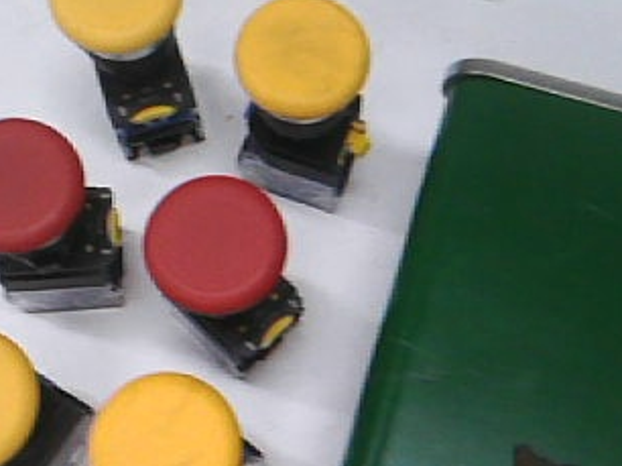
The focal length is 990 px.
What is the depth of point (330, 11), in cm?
28.3
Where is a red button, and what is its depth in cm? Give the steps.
Pixel: (15, 176)
Endpoints: (13, 119), (13, 253)
Size in the image = 253 - 119 = 134 px
Real size: about 3.8 cm
Depth = focal length * real size / size in the image = 990 * 3.8 / 134 = 28.1 cm
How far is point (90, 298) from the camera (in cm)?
32.5
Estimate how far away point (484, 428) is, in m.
0.251
